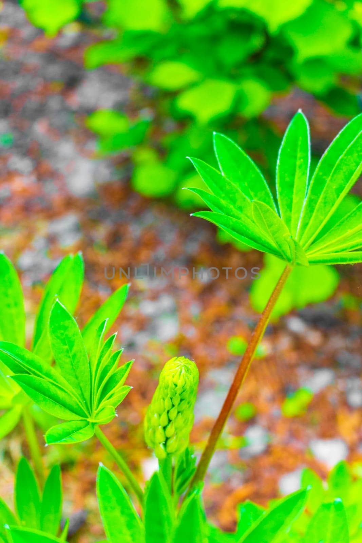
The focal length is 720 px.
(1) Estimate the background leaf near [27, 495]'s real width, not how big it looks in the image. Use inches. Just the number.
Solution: 0.4
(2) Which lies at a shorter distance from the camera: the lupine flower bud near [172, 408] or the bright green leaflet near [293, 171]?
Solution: lupine flower bud
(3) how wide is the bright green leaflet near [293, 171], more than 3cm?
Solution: no
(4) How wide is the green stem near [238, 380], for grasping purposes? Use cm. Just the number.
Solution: 0.3
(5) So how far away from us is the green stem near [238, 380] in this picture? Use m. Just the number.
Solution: 0.286
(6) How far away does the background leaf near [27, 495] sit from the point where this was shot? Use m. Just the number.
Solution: 0.324
